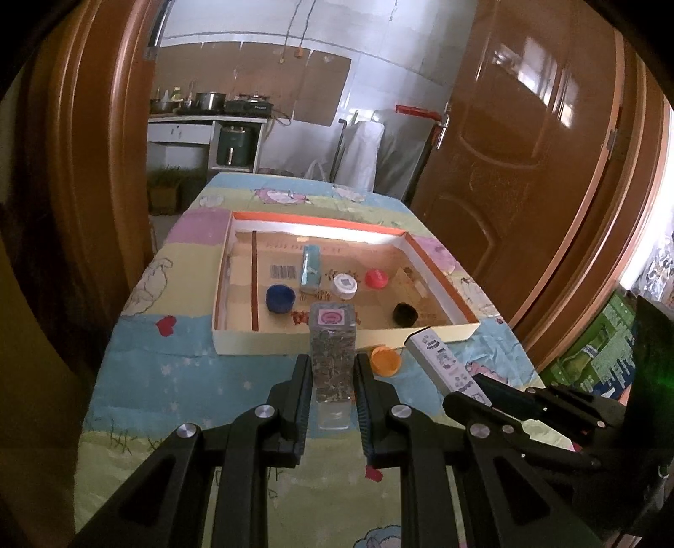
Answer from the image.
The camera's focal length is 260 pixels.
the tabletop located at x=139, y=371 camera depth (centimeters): 16.4
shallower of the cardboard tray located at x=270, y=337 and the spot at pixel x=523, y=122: cardboard tray located at x=270, y=337
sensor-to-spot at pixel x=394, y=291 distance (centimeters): 34.0
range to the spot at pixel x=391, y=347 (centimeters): 25.9
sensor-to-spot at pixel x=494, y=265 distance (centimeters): 68.4
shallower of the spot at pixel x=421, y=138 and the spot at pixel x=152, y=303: spot at pixel x=152, y=303
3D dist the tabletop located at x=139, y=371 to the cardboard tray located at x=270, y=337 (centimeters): 12.1
